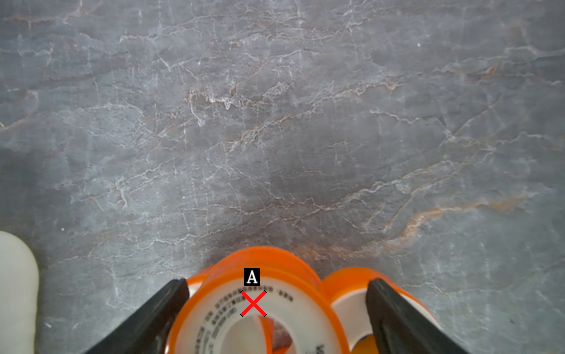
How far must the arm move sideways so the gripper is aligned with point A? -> 0.9 cm left
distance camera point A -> 7.6 cm
